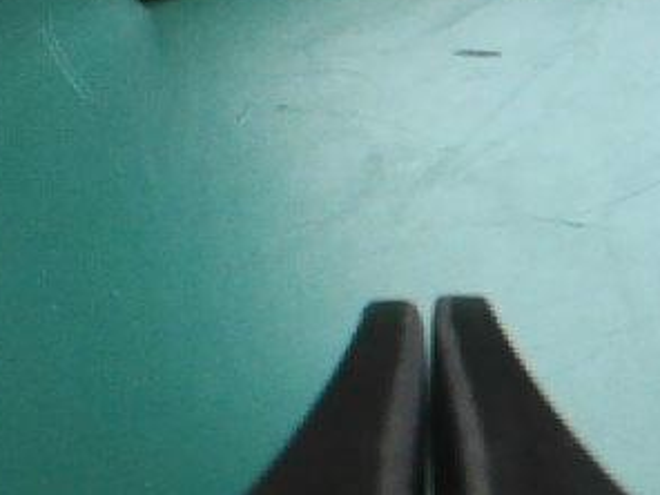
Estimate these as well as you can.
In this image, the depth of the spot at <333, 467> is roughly 3 inches.
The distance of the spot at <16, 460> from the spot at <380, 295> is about 3 inches.
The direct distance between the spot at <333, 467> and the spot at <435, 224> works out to 5 inches.
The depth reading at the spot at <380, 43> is 9 inches.
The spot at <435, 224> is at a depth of 8 inches.
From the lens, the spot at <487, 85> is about 9 inches away.
